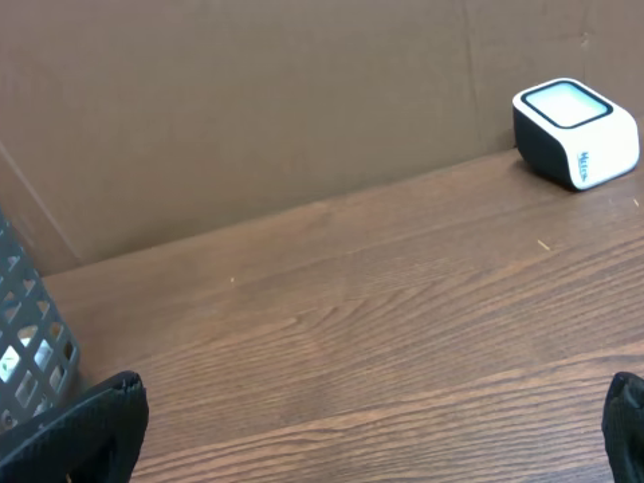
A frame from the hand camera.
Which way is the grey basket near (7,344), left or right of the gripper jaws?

left

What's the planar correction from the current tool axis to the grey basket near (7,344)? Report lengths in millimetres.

left: 245 and down: 118

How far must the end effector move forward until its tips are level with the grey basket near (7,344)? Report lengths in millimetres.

161

